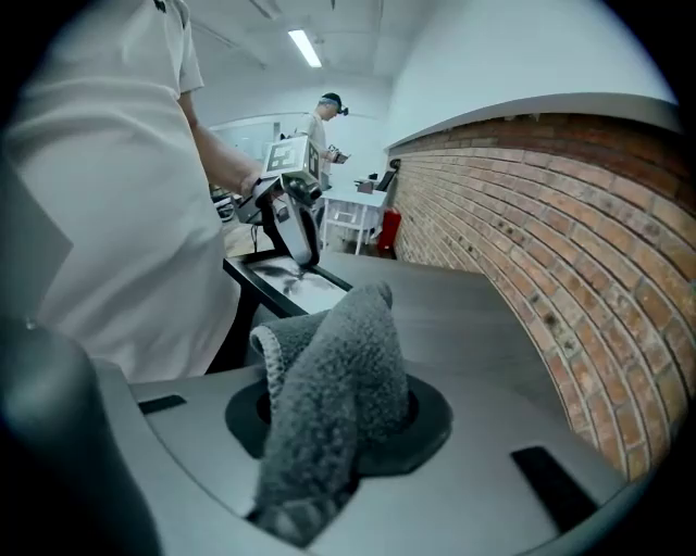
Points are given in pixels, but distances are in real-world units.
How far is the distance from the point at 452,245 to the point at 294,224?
0.967 m

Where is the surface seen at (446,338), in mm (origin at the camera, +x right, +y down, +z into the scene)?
(241, 155, 342)

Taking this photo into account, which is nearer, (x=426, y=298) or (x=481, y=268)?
(x=426, y=298)

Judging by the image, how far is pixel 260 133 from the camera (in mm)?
2918

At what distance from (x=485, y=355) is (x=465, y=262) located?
23.03 inches

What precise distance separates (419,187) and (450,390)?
171.9 centimetres

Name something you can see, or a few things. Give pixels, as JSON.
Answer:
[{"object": "cloth", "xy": [339, 345]}]

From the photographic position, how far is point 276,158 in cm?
20.0

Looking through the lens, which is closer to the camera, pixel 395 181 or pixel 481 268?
pixel 481 268

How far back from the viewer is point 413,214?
1.541m

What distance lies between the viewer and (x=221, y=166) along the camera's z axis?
22.9cm

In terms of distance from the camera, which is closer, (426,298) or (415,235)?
(426,298)

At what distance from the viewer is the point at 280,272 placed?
0.192 meters

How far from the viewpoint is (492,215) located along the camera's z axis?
570 millimetres

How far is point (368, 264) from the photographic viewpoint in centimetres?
56.2

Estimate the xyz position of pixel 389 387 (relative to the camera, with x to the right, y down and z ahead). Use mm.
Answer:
(20, 50, 63)

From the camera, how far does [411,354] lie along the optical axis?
30.8 cm

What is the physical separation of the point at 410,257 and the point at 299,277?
4.907 feet
